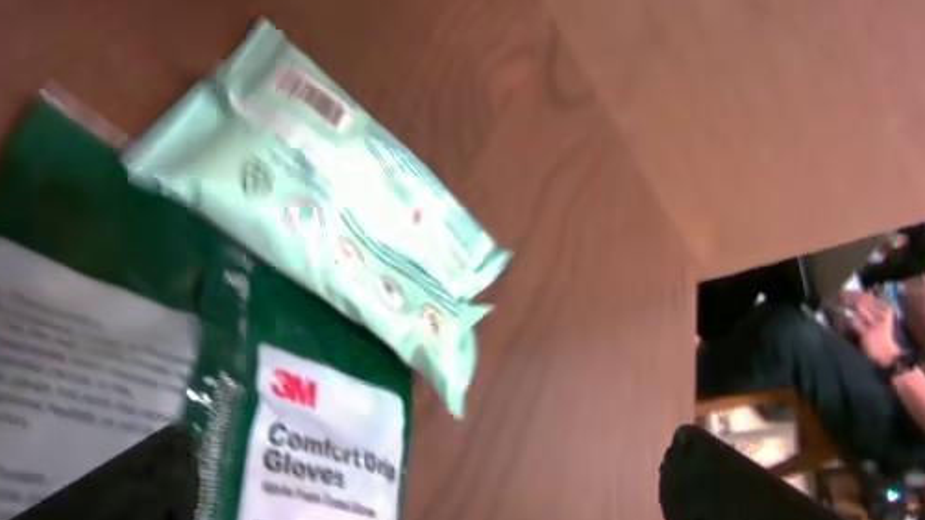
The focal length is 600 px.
What is the true length of the pale green wipes packet seen at [265, 148], not its size in pixels?
Answer: 0.136 metres.
